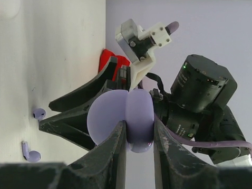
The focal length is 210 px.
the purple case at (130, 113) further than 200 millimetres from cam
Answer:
no
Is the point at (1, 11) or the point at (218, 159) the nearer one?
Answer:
the point at (1, 11)
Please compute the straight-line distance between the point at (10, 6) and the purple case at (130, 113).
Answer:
166 millimetres
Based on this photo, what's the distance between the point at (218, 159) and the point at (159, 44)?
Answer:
180 millimetres
